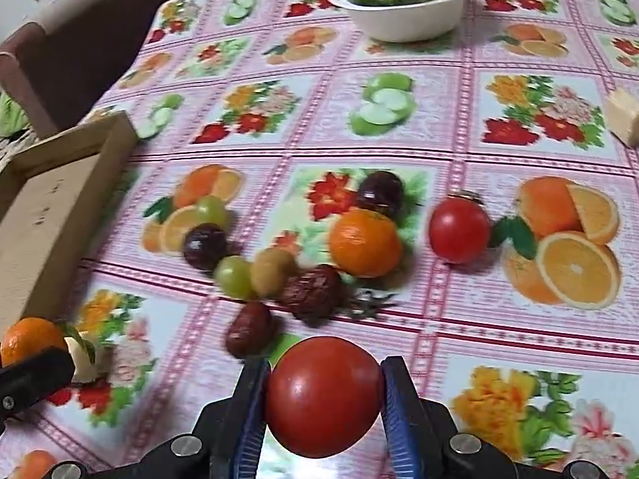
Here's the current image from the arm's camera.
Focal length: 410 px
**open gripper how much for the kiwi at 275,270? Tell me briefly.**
Approximately 22 mm.

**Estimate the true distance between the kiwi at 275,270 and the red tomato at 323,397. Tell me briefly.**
Close to 113 mm.

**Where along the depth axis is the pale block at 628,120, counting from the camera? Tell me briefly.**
Around 202 mm.

